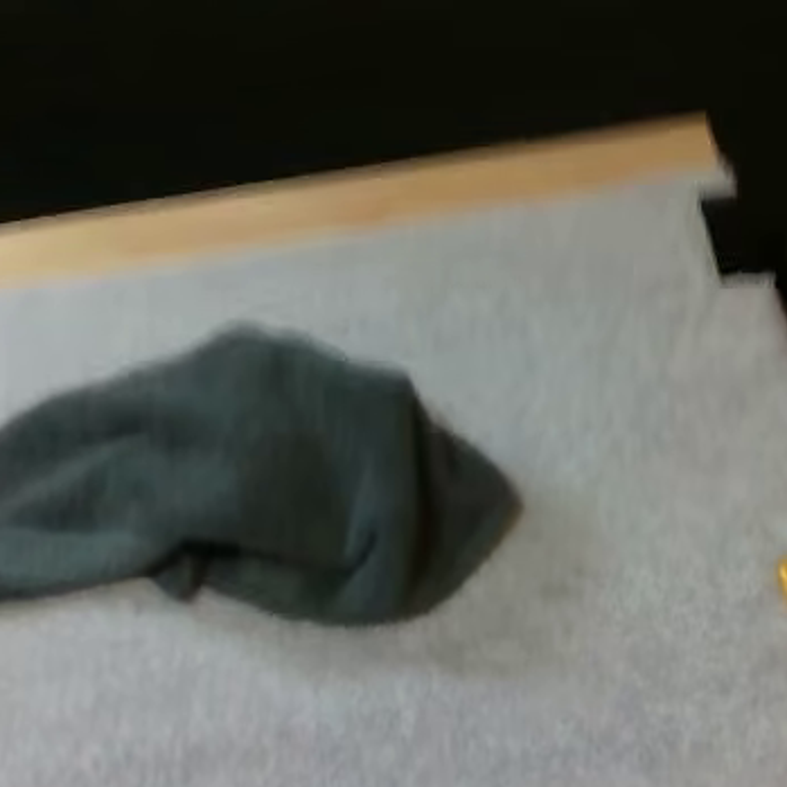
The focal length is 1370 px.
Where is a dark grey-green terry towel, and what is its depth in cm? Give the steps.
Location: (258, 467)
Opposite edges: (185, 595), (194, 347)
Apparent size = √((194 - 185)² + (595 - 347)²) = 248 px
True size ≈ 10.0 cm
Depth = focal length · true size / apparent size = 1370 · 10.0 / 248 = 55.2 cm
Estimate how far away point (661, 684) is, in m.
0.50
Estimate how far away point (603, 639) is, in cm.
51.0
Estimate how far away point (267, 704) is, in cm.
50.4
